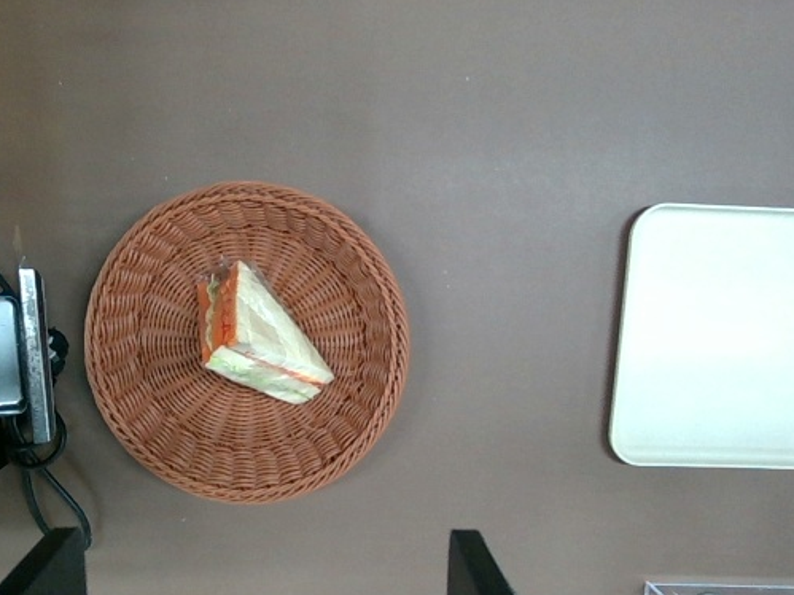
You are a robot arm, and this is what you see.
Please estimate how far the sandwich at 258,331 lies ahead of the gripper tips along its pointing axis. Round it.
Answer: 0.34 m
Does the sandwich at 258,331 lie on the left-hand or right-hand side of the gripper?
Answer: left
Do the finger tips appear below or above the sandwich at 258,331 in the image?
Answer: below
